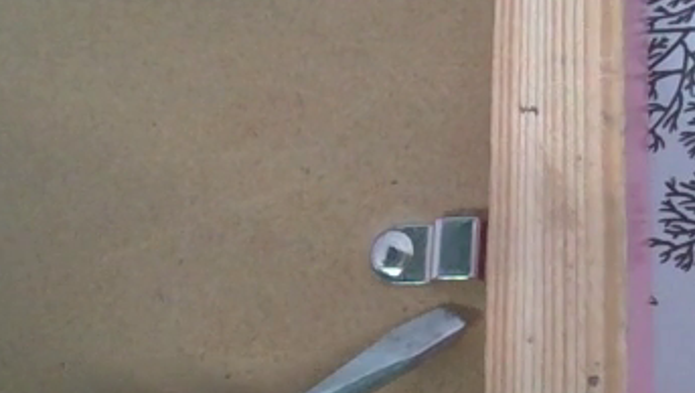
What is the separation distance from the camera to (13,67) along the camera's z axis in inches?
6.09

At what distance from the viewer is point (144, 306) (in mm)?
130

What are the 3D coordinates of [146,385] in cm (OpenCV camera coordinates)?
(-2.7, 2.7, 12.7)

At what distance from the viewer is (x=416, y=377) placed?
107mm

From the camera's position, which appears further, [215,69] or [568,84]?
[215,69]

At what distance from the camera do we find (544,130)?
0.10 meters

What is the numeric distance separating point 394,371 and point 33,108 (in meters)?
0.08

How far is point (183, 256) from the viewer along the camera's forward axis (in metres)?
0.13

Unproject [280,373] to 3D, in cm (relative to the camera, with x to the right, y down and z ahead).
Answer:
(-0.8, 2.4, 11.7)

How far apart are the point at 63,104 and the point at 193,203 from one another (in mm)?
31

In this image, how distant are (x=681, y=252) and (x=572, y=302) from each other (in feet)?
0.08

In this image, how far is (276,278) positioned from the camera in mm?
121

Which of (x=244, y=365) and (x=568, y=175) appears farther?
(x=244, y=365)

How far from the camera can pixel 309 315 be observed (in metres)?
0.12

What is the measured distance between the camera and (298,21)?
0.429 feet

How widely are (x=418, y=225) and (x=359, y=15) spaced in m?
0.03

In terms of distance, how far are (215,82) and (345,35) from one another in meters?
0.02

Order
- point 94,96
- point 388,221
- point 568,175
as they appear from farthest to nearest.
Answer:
point 94,96
point 388,221
point 568,175

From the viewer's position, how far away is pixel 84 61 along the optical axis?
0.15 metres

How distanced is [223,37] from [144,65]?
0.01 m

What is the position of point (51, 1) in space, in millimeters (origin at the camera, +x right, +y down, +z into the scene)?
(-47, -31, 154)

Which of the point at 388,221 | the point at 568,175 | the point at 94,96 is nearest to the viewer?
the point at 568,175

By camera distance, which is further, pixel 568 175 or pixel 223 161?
pixel 223 161
